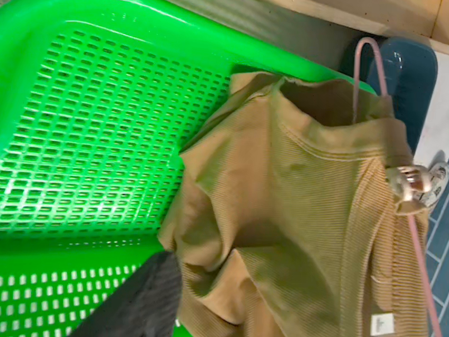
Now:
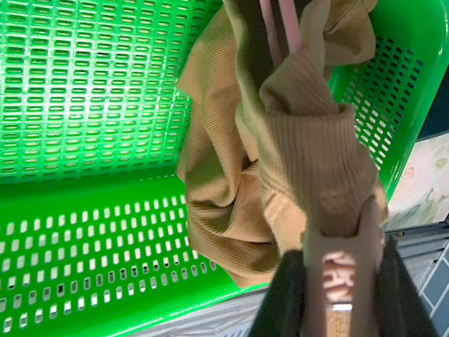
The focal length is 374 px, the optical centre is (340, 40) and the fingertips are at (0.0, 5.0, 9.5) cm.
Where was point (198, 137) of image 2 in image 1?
[190, 204]
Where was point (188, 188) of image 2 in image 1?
[178, 251]
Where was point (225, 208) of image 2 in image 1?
[210, 273]
